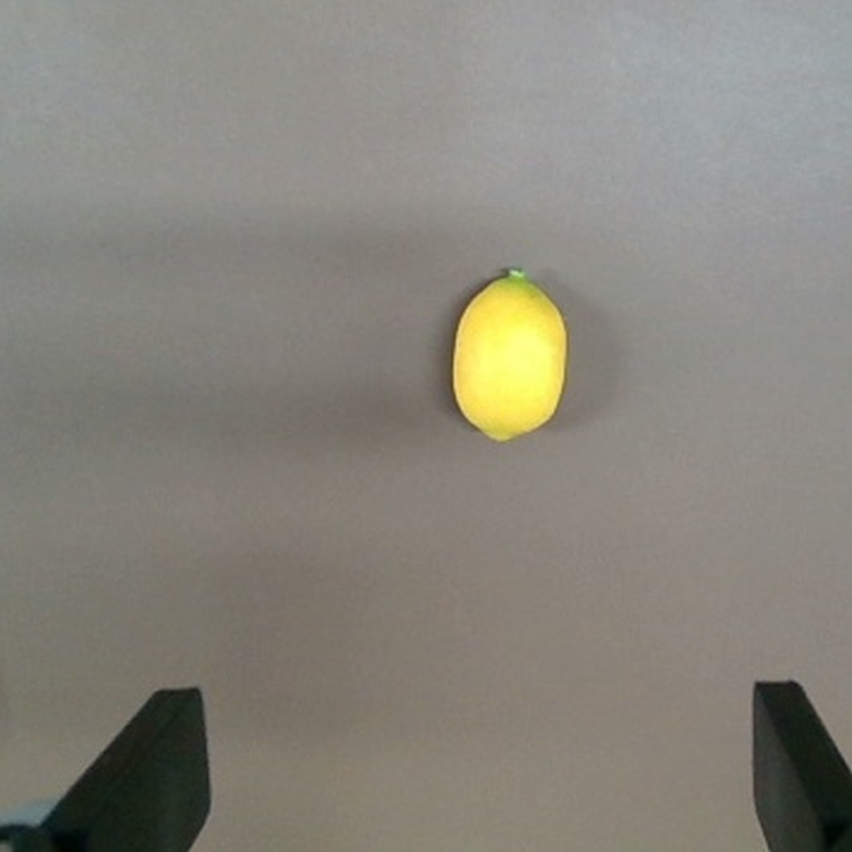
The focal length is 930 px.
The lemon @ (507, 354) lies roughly 12.5 inches from the fingertips.
